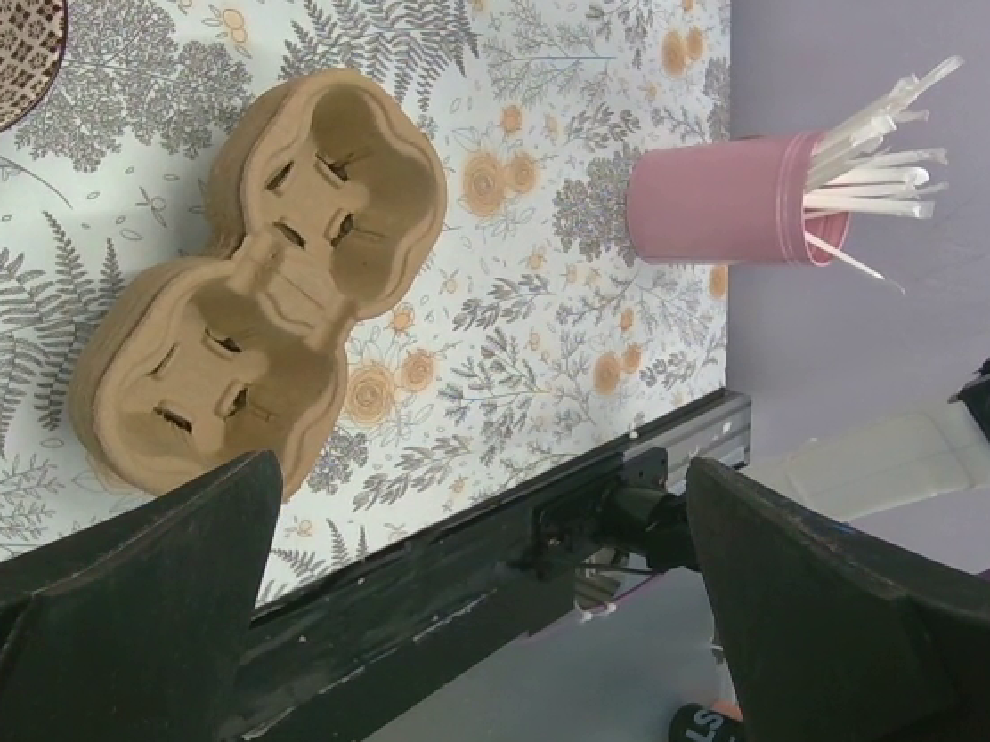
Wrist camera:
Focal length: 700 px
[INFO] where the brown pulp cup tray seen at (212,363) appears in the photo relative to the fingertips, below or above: above
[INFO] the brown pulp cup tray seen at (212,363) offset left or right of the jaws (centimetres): left by 13.3
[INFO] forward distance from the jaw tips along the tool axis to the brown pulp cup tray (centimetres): 14.3
